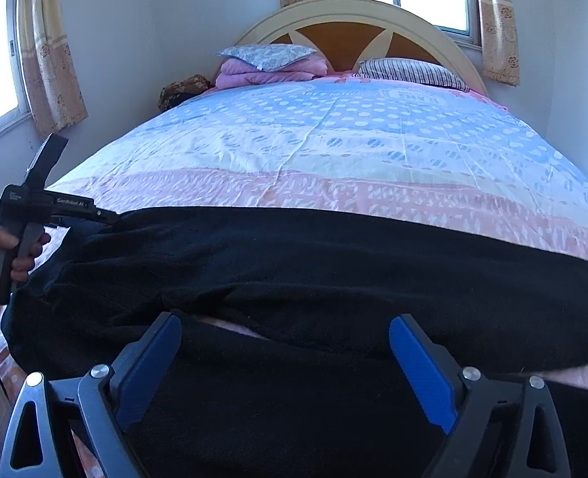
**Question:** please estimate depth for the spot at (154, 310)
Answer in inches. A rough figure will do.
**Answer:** 7 inches

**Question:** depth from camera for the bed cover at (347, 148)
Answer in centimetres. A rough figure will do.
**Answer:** 43 centimetres

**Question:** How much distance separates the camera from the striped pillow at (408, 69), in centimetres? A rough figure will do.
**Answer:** 112 centimetres

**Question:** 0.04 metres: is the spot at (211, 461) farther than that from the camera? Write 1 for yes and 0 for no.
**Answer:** 1

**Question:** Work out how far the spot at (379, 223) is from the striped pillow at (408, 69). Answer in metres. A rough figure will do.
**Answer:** 1.35 metres

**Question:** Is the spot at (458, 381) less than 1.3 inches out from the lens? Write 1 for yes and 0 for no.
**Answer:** 0

